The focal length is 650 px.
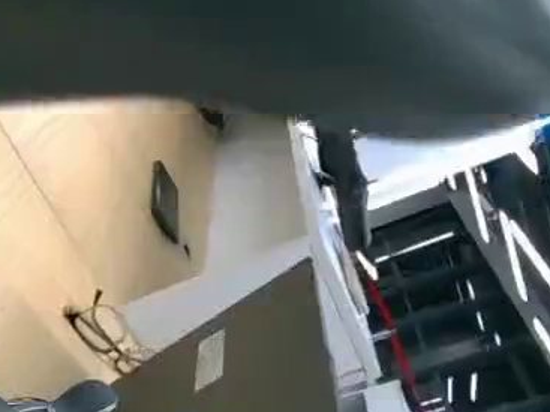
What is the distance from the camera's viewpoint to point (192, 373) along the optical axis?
53.1cm

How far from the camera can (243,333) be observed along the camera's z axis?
0.527m

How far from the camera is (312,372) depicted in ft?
1.425

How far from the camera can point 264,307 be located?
532mm

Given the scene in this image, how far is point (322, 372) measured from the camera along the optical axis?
16.88 inches

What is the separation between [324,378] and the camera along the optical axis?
42.2 cm

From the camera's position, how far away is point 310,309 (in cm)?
48.7
